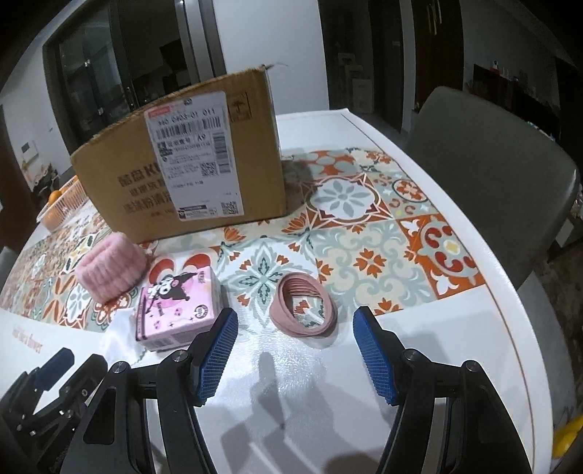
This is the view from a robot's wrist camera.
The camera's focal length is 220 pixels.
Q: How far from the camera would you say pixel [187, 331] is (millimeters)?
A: 135mm
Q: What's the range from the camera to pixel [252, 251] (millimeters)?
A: 208mm
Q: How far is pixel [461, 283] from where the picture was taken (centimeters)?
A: 15.2cm
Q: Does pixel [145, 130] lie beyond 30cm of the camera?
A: No
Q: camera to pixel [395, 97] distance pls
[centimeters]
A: 208.0cm
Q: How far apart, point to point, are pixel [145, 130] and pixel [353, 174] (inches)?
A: 9.8in
